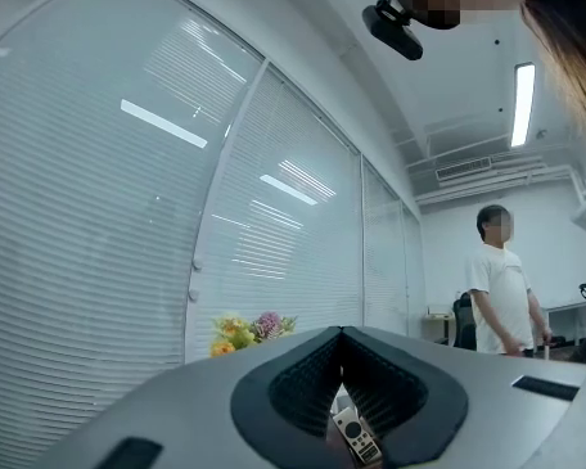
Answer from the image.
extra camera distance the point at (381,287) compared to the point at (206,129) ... 74.9 cm.
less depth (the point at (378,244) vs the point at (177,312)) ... The point at (177,312).
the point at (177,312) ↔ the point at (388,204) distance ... 191.3 cm.
